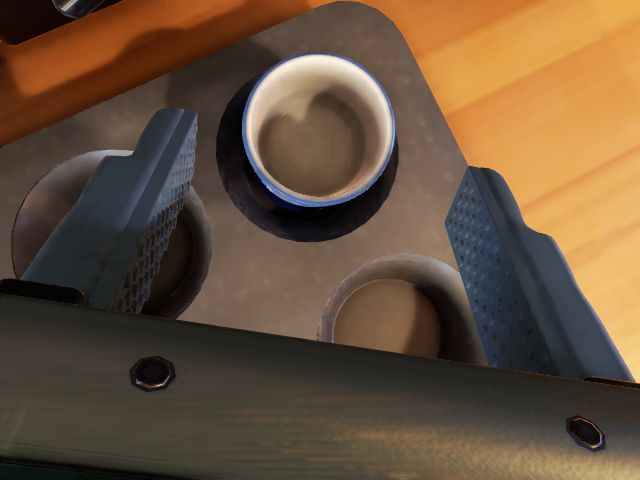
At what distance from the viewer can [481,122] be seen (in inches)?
9.95

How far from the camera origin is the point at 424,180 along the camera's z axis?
215 mm

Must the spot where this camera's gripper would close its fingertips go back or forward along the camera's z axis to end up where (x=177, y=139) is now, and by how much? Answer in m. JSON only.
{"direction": "back", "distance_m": 0.024}

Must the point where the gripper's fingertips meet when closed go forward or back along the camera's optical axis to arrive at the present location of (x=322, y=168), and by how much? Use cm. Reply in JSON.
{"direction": "forward", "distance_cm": 5.5}

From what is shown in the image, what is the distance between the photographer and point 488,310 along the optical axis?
0.122 m

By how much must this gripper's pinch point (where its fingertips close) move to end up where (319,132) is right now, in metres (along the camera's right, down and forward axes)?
(-0.003, -0.022, 0.056)

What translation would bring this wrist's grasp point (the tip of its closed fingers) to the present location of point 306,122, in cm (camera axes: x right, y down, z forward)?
(-0.8, -2.5, 5.5)

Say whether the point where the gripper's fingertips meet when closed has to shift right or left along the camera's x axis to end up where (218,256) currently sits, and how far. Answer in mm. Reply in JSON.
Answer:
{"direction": "left", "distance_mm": 40}

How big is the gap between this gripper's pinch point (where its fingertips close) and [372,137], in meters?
0.048

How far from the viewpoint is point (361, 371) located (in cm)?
6.5

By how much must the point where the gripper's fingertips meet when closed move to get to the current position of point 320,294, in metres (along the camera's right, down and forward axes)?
(-0.002, 0.040, 0.056)

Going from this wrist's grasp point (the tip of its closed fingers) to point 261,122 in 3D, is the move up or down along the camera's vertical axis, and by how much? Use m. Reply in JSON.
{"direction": "up", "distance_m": 0.023}

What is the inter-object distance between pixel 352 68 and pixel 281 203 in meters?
0.072

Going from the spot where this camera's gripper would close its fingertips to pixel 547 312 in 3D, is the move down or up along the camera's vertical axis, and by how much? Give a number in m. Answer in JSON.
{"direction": "down", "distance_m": 0.033}

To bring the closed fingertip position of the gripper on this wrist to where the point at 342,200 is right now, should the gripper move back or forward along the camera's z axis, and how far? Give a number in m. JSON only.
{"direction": "forward", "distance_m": 0.024}

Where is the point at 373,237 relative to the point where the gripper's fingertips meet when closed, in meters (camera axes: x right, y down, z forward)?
(0.018, 0.018, 0.060)

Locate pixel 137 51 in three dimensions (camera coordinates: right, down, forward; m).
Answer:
(-0.078, -0.081, 0.235)

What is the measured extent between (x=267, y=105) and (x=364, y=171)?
0.135 ft

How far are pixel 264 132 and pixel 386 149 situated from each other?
49 mm

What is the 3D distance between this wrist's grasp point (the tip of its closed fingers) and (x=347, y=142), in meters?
0.059
